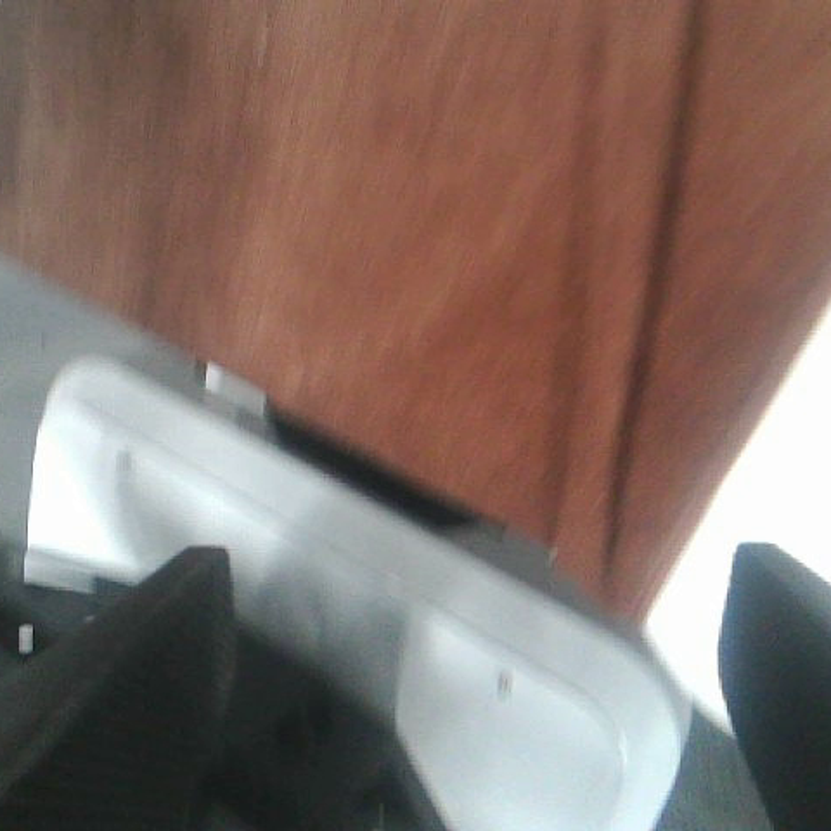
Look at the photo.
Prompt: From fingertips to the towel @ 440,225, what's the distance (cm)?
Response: 9.7

